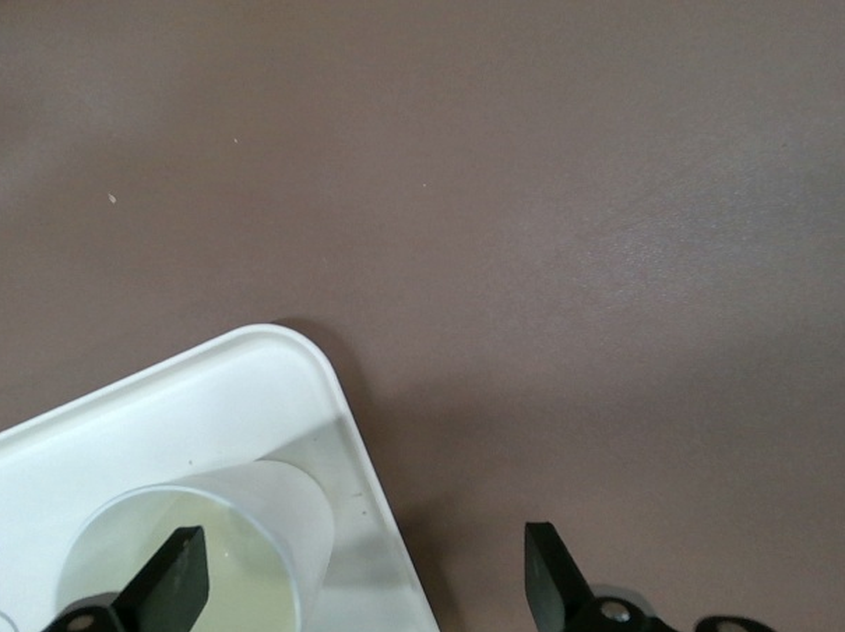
Looking through the gripper camera, what's the vertical distance between the gripper's aim line and the cup?
0.6 centimeters up
Is the tray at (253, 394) positioned less than 4 centimeters from the arm's fingertips?
A) No
B) Yes
A)
Is the cup right of the gripper or left of it?
A) left
B) right
A)
